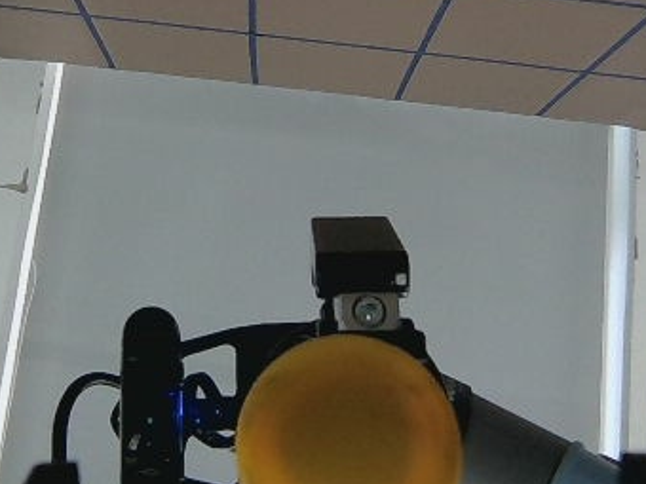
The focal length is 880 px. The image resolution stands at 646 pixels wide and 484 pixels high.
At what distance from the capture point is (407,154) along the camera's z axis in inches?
96.72

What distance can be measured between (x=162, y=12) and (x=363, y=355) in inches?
42.84

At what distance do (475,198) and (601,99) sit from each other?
3.532 ft

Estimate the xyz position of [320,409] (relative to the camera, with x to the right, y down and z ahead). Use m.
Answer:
(-0.001, 0.029, 0.157)

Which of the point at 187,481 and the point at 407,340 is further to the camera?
the point at 187,481

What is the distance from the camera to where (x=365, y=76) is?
137.4 centimetres

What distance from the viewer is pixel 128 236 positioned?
7.912 feet

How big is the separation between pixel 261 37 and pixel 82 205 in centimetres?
132.3

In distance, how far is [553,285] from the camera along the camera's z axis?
2.445 m

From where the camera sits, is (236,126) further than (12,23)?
Yes

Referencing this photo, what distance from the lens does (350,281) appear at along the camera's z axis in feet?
0.846

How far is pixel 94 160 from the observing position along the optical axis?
2.426 metres

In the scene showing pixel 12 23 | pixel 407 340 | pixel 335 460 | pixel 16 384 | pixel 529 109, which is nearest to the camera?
pixel 335 460

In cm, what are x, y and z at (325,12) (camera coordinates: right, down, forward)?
(0.4, -29.7, 112.5)

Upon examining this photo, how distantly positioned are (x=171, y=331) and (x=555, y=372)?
221.2 centimetres

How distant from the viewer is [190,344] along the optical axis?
359 mm

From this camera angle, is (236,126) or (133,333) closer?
(133,333)

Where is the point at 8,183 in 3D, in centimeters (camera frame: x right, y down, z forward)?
(-87.4, -16.2, 241.6)

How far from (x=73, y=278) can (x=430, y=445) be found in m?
2.350

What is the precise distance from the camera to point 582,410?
2.427m

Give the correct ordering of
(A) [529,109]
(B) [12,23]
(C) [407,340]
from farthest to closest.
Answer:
(A) [529,109] > (B) [12,23] > (C) [407,340]

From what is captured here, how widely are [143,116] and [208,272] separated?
0.474 meters

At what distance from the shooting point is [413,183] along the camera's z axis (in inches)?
96.53
